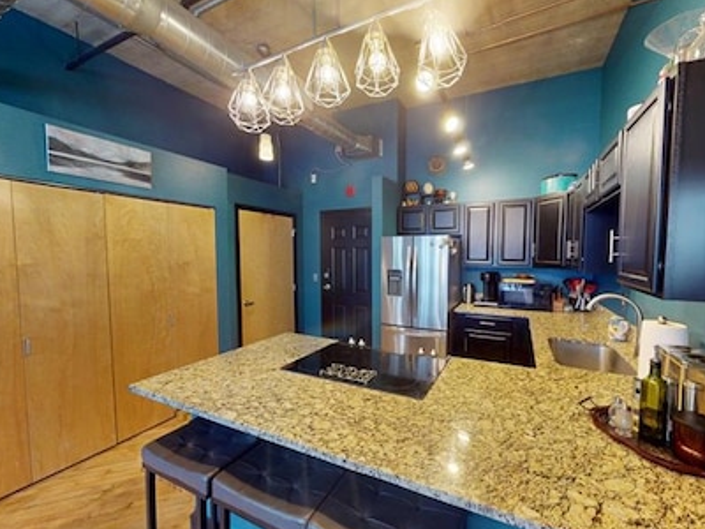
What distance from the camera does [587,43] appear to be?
2.82 m

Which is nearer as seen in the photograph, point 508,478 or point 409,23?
point 508,478

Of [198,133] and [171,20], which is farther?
[198,133]

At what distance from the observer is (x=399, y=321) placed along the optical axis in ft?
11.9

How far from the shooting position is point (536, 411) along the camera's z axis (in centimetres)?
113

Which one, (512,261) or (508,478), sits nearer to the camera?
(508,478)

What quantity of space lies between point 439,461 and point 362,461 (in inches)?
8.5

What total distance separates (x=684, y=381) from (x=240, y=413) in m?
1.47

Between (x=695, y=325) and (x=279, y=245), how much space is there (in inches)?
158

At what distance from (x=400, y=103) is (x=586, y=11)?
207 centimetres

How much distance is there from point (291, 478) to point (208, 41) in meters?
2.62

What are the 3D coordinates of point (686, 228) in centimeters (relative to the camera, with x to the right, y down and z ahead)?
(103, -11, 93)

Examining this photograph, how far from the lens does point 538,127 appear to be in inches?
139

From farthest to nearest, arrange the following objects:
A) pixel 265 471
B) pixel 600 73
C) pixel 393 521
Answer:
pixel 600 73
pixel 265 471
pixel 393 521

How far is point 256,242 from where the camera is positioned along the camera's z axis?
4.17 m

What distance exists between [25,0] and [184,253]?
2.14 m

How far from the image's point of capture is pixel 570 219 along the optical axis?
2.81 metres

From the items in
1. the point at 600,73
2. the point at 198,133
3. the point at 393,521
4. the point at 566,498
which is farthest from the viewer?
the point at 198,133

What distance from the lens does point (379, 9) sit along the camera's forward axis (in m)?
2.59

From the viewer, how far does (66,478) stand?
2.42 m

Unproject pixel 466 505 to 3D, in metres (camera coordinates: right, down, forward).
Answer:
(0.28, 0.57, 0.75)

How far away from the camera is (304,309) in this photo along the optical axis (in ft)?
15.8

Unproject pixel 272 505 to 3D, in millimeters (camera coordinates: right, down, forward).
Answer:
(-250, 803, 1121)
